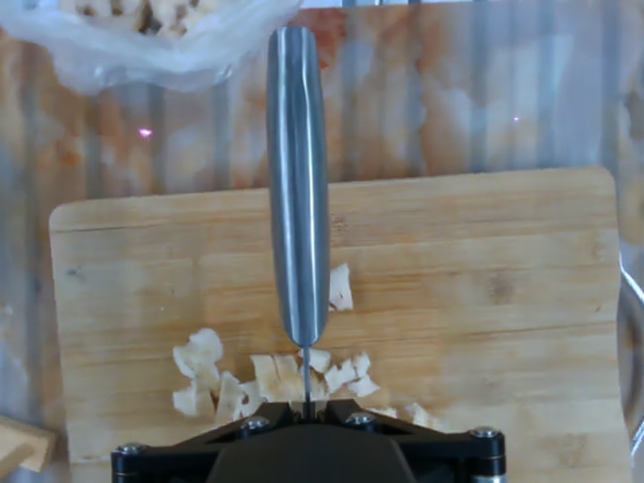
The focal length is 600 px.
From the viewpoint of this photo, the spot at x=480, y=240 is 14.3 in away.
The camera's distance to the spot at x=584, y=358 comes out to 14.3 in.
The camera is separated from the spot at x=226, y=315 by 14.4 in.
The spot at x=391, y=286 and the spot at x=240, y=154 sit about 4.9 in from each other.
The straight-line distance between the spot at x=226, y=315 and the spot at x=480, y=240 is 6.3 in.
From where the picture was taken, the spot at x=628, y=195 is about 14.9 in away.
